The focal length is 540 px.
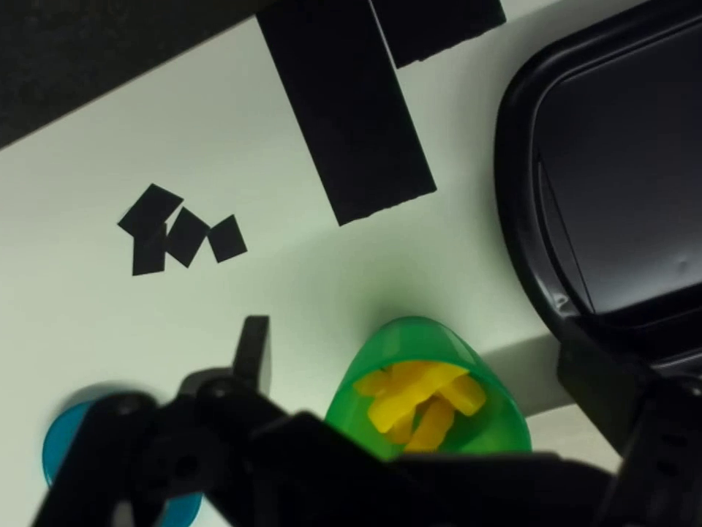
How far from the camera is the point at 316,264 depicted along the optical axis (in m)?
0.270

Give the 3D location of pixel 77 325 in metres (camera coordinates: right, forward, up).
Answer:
(-0.152, 0.288, -0.034)

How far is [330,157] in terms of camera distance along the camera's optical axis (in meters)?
0.255

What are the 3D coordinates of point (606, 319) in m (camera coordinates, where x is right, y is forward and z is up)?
(0.119, 0.262, -0.026)

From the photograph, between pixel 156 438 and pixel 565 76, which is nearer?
pixel 156 438

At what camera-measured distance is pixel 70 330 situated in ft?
0.948

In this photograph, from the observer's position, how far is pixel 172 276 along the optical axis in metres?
0.276

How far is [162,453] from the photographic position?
4.24 inches

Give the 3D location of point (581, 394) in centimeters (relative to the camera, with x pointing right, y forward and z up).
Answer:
(6.2, 15.1, -3.6)

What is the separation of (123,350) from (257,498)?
22.3cm

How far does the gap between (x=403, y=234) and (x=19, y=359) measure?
23.0 centimetres

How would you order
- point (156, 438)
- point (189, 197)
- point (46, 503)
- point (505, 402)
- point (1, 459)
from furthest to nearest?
point (1, 459) > point (189, 197) > point (505, 402) > point (156, 438) > point (46, 503)

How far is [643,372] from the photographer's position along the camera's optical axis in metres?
0.130

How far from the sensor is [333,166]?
0.256 m

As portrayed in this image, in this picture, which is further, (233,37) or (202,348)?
(202,348)

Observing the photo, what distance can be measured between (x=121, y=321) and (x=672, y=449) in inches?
10.34

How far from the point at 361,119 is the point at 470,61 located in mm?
53

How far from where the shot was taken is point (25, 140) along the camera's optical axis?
261mm

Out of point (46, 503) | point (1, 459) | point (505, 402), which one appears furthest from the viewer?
point (1, 459)

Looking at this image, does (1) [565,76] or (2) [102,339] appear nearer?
(1) [565,76]

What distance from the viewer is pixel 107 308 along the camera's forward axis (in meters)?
0.284

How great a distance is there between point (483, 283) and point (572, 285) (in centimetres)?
3.9

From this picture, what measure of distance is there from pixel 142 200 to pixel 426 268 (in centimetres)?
14.7
